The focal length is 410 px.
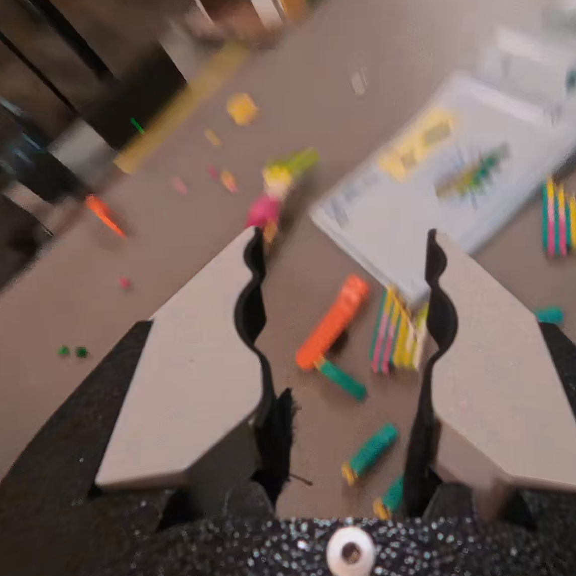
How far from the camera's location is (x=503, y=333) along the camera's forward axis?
0.273 feet

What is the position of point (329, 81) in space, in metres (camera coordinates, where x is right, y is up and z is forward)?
(0.049, 0.225, 0.433)

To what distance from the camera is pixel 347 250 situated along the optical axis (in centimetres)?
31.3

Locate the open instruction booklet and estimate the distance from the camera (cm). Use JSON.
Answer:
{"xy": [428, 186], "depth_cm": 30.6}

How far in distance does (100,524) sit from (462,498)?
0.167 feet

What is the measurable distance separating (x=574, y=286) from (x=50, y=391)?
41.0 centimetres

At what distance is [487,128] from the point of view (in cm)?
30.0

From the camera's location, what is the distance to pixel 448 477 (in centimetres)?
6.9

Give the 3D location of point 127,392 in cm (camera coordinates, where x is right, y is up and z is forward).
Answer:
(-2.8, -1.9, 8.1)

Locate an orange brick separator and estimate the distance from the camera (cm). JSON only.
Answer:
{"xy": [333, 323], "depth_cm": 28.1}

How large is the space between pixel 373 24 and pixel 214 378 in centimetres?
50.5

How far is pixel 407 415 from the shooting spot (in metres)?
0.236

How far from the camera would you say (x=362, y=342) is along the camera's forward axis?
27.2 centimetres

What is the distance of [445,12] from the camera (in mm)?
406

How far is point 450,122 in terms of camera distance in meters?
0.322
